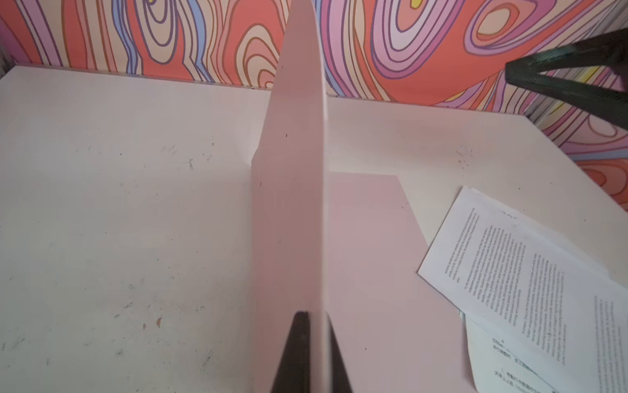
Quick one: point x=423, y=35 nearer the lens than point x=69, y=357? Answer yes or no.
no

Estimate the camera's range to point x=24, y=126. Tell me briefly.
Close to 365 millimetres.

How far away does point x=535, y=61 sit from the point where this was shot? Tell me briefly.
Roughly 178 millimetres.

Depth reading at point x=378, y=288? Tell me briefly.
I'd estimate 338 millimetres.

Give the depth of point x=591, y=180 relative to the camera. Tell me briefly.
It's about 593 millimetres away.

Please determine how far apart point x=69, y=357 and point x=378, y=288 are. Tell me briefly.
305 millimetres

